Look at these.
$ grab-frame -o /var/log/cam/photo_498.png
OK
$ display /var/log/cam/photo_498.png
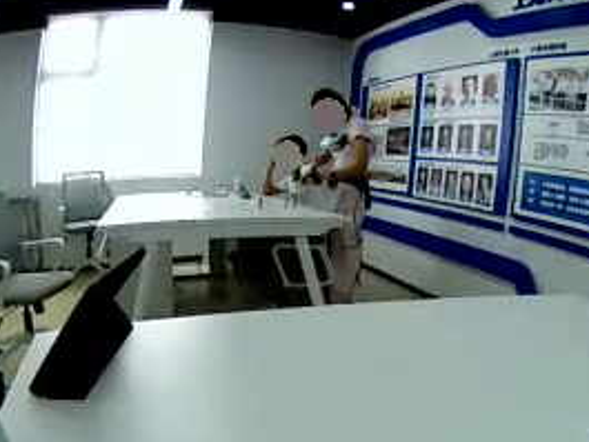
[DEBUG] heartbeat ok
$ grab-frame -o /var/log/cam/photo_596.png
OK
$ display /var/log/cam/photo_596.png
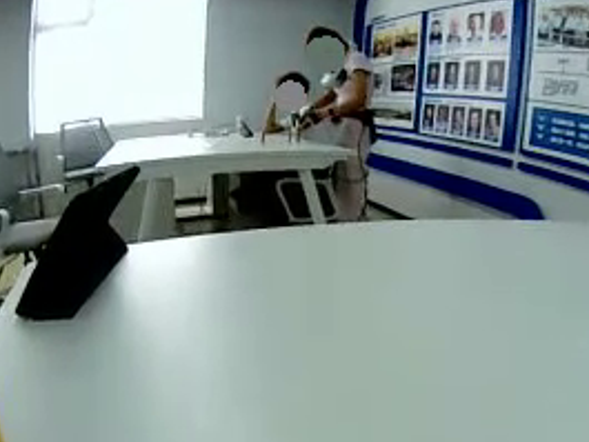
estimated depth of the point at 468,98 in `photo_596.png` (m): 3.17
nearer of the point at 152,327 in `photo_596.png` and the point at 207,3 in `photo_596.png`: point at 152,327 in `photo_596.png`
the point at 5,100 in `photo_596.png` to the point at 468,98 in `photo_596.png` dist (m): 4.05
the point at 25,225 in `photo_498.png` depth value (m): 4.08
